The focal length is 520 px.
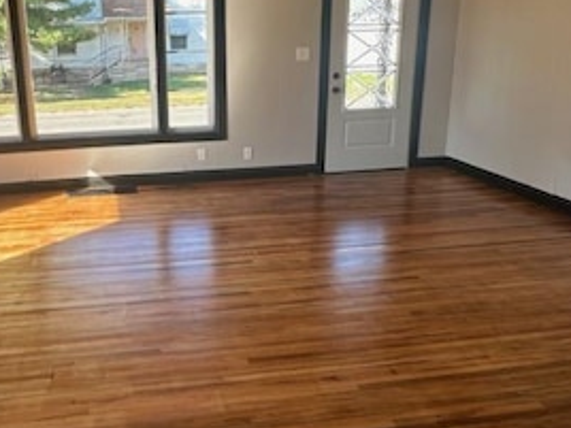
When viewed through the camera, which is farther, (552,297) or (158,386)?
(552,297)

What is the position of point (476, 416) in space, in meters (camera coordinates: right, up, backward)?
(0.71, -0.78, -2.30)

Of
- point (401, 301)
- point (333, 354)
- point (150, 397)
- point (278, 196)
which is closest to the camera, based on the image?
point (150, 397)

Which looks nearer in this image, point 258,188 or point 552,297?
point 552,297

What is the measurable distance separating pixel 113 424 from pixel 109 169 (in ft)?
10.8

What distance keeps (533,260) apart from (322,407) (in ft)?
7.06

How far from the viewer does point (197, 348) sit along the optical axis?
256cm

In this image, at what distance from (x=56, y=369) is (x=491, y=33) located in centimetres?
476

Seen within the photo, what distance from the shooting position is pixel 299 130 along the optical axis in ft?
17.7

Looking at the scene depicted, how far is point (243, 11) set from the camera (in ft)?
15.8

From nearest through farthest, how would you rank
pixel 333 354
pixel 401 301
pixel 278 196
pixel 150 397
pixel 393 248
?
pixel 150 397 < pixel 333 354 < pixel 401 301 < pixel 393 248 < pixel 278 196

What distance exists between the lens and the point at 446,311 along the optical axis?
3.08m

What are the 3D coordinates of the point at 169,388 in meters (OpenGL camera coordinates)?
(-0.53, -0.75, -2.26)

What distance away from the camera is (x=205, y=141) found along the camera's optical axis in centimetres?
510

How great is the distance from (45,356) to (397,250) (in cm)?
242

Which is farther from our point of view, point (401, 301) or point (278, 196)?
point (278, 196)

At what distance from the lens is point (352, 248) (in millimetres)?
3834

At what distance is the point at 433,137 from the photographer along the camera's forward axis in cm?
593

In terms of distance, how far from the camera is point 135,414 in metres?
2.10

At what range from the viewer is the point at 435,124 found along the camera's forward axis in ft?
19.3

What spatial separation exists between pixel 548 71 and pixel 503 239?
154cm

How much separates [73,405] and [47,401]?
12cm

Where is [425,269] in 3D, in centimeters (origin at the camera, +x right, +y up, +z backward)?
(82, -33, -357)
